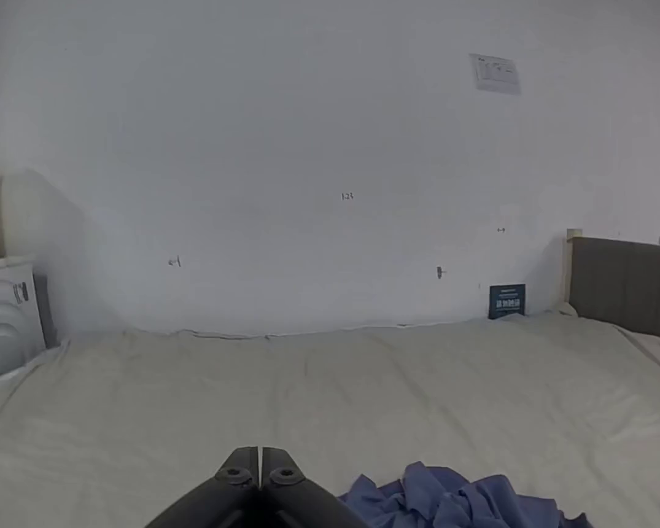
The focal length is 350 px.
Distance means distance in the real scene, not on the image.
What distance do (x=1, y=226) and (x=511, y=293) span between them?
87.69 inches

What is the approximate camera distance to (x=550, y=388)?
64.7cm

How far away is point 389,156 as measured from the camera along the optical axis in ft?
4.017

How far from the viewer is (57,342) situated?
1169 millimetres

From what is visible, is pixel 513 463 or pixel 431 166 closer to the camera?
pixel 513 463

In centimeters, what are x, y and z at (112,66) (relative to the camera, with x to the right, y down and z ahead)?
(-82.3, -83.2, 108.2)

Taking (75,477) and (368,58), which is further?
(368,58)

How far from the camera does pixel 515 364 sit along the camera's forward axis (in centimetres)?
79.2

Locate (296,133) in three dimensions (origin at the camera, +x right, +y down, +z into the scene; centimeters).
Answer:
(-10.4, -46.2, 118.6)

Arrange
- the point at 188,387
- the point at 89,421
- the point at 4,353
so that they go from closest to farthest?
the point at 89,421 → the point at 188,387 → the point at 4,353

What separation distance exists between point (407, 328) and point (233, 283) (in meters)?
0.629

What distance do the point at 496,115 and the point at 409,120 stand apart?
0.384 metres

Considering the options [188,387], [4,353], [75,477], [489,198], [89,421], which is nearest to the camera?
[75,477]

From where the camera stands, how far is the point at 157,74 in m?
1.109

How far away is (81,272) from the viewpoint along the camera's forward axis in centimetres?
115.7

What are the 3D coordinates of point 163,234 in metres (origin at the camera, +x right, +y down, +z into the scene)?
(-0.601, -0.116, 1.176)

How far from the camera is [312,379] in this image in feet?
2.515

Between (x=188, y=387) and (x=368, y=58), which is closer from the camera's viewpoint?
(x=188, y=387)

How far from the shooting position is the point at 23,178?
1.087 metres

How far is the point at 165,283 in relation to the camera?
119.2cm

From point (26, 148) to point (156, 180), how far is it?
2.303 feet

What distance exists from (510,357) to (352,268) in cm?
61.4

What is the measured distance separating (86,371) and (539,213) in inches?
66.26
